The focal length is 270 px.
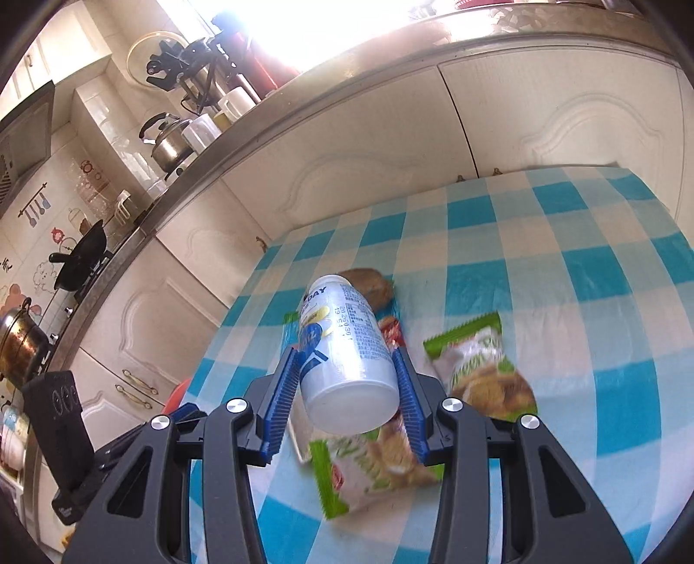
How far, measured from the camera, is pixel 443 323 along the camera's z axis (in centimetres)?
19.8

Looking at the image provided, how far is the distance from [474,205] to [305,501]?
330 mm

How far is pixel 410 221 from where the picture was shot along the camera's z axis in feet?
1.03

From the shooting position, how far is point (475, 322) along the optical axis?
16.8 cm

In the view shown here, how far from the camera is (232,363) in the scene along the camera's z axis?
293 mm

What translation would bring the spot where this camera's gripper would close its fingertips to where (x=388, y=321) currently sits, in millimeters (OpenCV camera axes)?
(29, -11, 72)

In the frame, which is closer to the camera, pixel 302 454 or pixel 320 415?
pixel 320 415

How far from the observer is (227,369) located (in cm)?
28.9

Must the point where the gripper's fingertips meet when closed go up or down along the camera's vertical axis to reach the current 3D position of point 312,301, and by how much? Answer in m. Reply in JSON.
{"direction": "up", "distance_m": 0.029}

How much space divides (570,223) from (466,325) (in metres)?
0.16

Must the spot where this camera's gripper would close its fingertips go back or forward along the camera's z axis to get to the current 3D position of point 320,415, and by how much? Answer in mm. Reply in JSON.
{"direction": "back", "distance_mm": 35}

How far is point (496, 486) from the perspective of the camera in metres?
0.10

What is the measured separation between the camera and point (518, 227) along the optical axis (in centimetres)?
22.2

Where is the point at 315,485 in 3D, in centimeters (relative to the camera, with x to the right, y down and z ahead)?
(-2.4, 14.0, 15.1)

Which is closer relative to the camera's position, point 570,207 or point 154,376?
point 570,207

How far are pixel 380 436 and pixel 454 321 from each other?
4.09 inches

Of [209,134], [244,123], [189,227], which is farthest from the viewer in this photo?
[189,227]

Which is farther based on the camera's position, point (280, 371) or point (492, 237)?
point (492, 237)

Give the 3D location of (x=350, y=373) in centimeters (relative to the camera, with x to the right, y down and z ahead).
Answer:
(0.0, 3.1, 9.3)

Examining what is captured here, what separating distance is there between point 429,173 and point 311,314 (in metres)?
0.29

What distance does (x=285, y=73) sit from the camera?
55.7 centimetres

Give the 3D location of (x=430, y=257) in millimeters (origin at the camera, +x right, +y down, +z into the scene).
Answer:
(81, -30, 256)

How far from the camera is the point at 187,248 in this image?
2.130 ft

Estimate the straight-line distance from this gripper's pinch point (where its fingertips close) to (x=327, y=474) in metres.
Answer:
0.08

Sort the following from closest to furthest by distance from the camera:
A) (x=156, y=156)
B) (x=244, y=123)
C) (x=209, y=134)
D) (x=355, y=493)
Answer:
(x=355, y=493)
(x=244, y=123)
(x=209, y=134)
(x=156, y=156)

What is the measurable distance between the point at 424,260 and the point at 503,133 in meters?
0.20

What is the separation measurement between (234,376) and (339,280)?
0.20 metres
